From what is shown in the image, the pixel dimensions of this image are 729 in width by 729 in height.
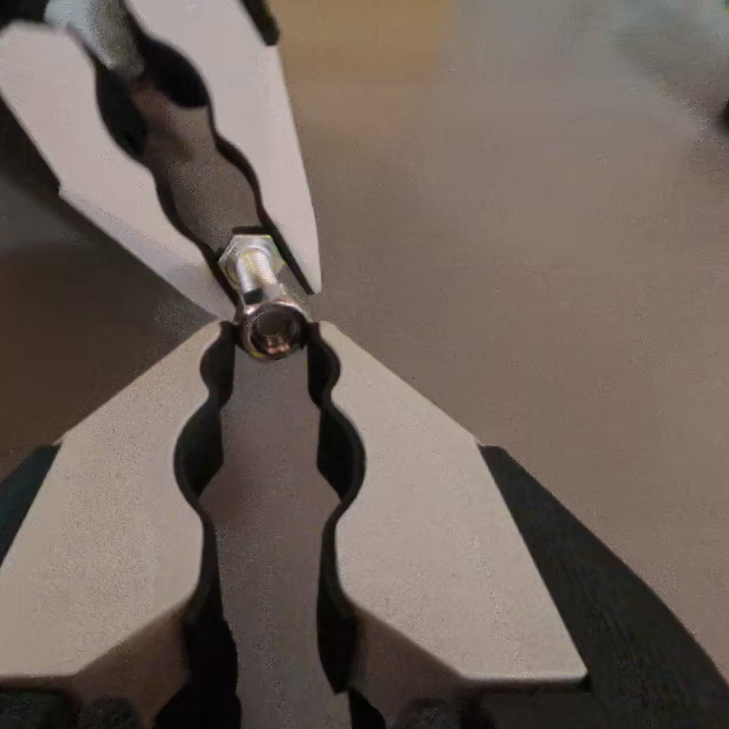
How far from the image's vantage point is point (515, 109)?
12.74 inches

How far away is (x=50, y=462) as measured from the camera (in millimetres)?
86

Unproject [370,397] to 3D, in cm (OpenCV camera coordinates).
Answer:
(0.0, 0.6, 10.9)

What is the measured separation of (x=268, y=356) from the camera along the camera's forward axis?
0.465 feet

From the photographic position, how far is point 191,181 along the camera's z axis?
239 millimetres

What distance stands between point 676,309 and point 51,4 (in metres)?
0.251

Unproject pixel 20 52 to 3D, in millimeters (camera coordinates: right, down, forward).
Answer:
(-92, -82, 151)

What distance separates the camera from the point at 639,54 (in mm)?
384

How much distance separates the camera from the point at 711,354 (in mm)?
264

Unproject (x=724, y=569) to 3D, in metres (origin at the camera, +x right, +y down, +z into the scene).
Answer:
(0.110, 0.065, 0.213)

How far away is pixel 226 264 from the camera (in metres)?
0.163

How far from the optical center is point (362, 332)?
0.223m

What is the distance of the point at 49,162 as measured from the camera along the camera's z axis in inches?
6.07
